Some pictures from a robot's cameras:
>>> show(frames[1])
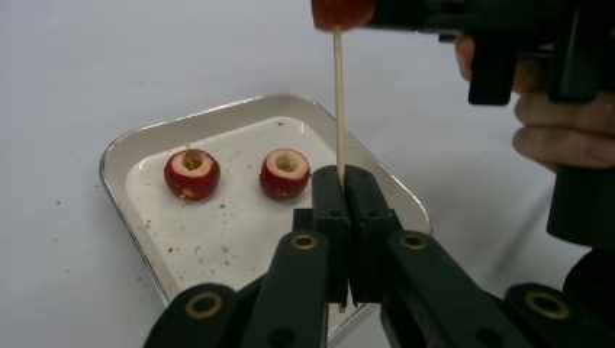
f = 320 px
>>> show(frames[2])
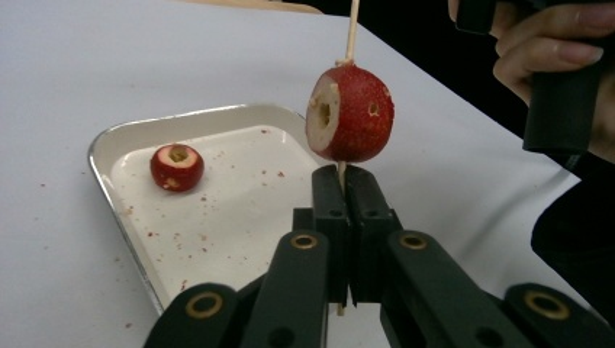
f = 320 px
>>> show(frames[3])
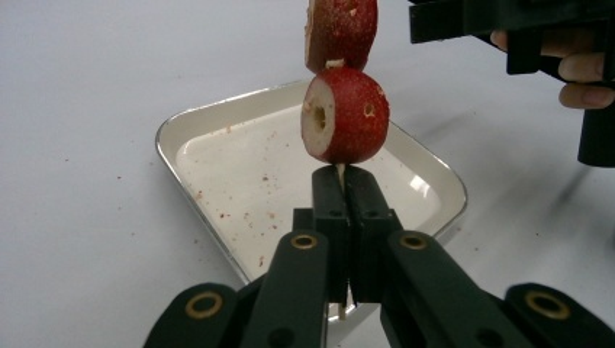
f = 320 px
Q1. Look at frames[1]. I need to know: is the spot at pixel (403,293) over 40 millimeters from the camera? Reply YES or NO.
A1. YES

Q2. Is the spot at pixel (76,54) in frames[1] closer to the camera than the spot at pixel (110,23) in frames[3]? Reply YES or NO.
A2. YES

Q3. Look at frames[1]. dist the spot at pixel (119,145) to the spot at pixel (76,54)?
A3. 123 millimeters

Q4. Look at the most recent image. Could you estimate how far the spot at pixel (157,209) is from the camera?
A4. 166 millimeters

